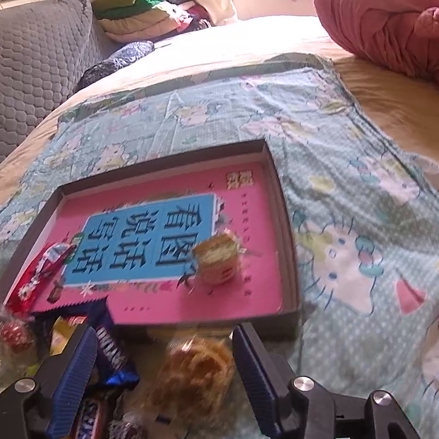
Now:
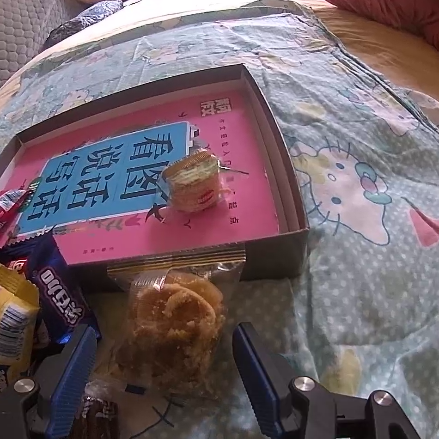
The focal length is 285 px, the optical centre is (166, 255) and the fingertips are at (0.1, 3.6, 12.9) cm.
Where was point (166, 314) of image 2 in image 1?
[190, 368]
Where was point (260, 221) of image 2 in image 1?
[268, 296]
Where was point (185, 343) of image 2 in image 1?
[203, 389]
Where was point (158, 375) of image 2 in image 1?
[182, 410]
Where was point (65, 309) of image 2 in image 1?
[112, 357]
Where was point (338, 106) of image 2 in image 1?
[347, 179]
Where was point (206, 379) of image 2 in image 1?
[217, 415]
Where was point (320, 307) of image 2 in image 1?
[306, 366]
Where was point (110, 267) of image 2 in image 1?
[149, 328]
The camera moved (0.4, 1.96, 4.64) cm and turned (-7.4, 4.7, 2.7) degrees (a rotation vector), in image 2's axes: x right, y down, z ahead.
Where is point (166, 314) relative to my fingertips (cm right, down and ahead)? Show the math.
Match in image 1: (190, 368)
Lens distortion: too large to triangulate
Depth by eye ~ 11.6 cm
Right of the camera = (x - centre x) * depth / focal length = (166 - 166) * 11.6 / 285 = 0.0 cm
Down from the camera = (y - centre y) * depth / focal length = (314 - 255) * 11.6 / 285 = 2.4 cm
From the fingertips = (right, down, depth) - fingertips = (0.0, 2.4, 11.6) - (0.1, 3.6, 12.9) = (-0.1, -1.2, -1.3) cm
Between the fingers? maybe
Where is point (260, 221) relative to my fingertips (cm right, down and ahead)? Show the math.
Match in image 1: (268, 296)
Lens distortion: too large to triangulate
Depth by eye ~ 16.0 cm
Right of the camera ~ 5.6 cm
Down from the camera ~ -2.0 cm
From the fingertips = (right, down, depth) - fingertips = (5.6, -2.0, 16.0) - (0.1, 3.6, 12.9) = (5.5, -5.6, 3.1) cm
Between the fingers? no
